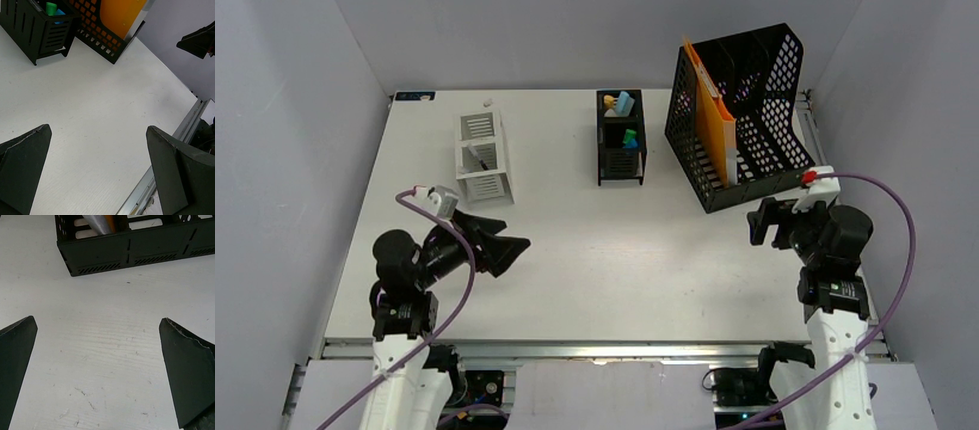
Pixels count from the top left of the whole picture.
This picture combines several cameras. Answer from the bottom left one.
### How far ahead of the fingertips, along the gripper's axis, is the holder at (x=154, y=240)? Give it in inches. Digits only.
6.2

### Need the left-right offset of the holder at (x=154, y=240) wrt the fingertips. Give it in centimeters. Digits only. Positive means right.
+6.5

